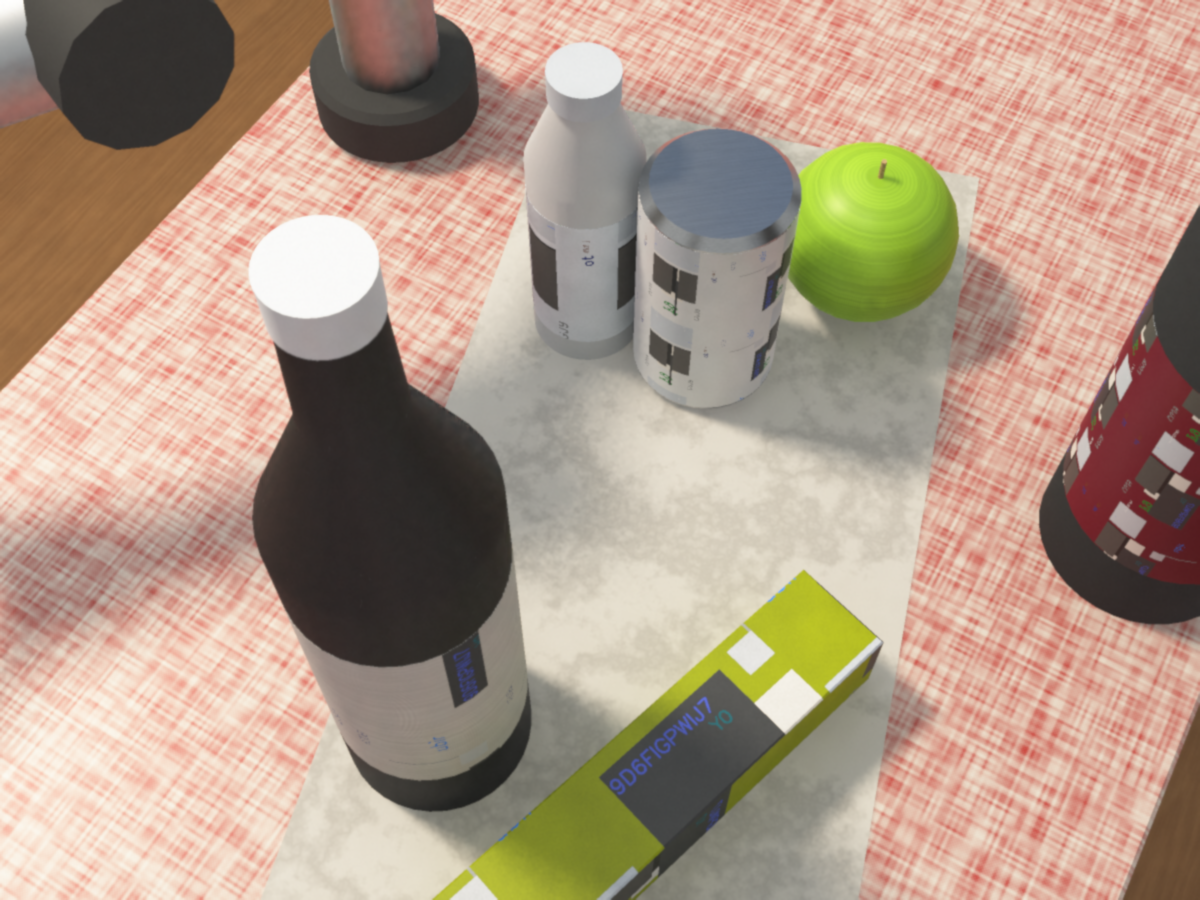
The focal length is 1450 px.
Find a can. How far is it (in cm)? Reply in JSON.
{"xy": [712, 264], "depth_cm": 57.5}
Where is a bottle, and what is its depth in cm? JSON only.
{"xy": [583, 205], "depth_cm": 59.0}
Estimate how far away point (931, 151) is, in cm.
75.3
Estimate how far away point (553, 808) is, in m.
0.535
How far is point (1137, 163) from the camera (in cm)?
74.9
